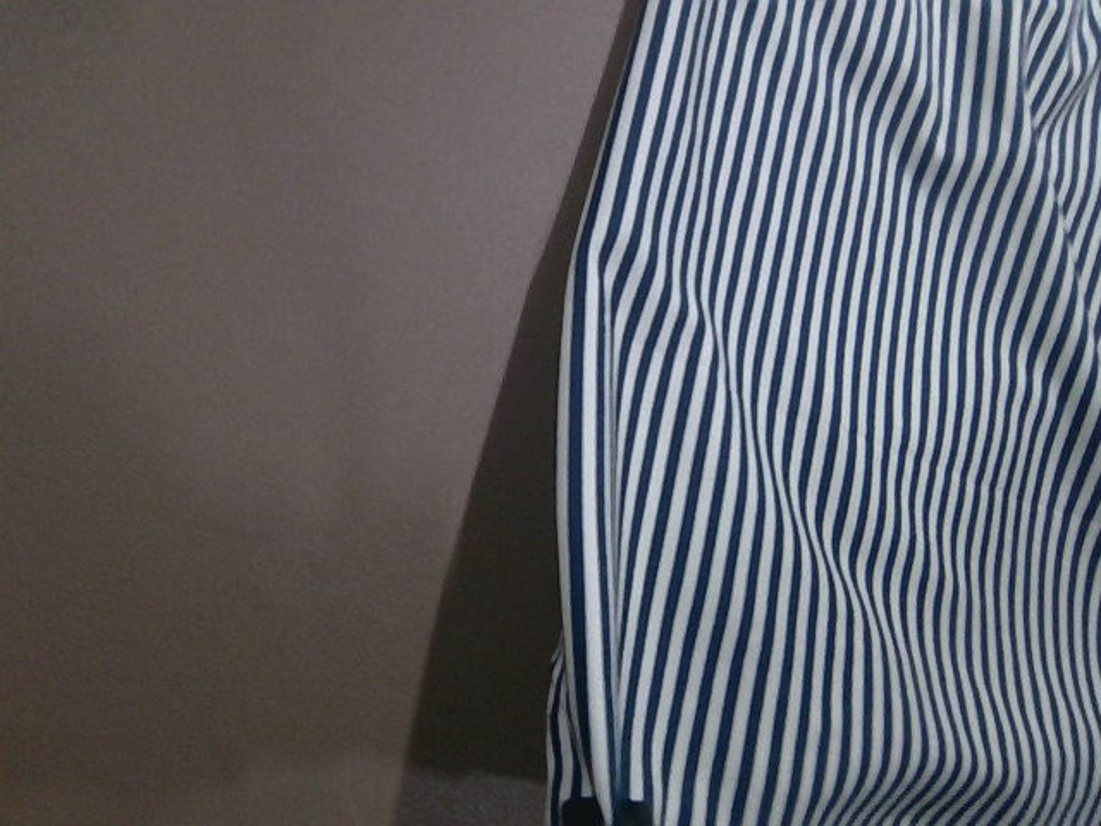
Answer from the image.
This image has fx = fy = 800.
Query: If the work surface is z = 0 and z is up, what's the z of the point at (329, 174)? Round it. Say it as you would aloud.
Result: zero centimetres
